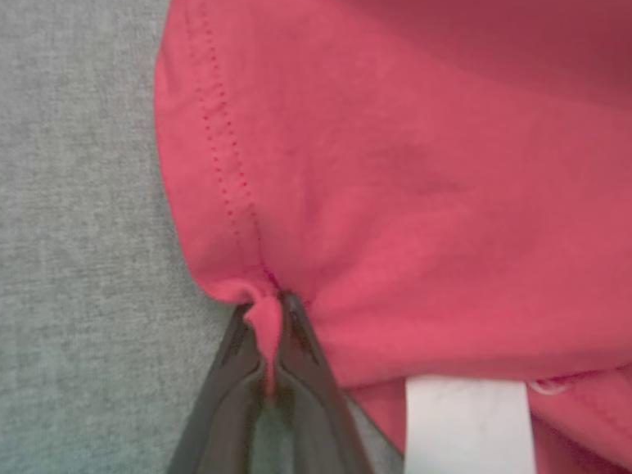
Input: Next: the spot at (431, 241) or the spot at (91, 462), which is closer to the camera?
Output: the spot at (91, 462)
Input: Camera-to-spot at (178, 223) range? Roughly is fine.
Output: 89 mm
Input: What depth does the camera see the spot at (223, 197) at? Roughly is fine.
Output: 89 mm
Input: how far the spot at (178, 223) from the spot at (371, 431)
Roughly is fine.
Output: 65 mm
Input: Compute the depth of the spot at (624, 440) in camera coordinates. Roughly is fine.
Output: 87 mm
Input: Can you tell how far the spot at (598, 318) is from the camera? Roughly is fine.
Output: 96 mm
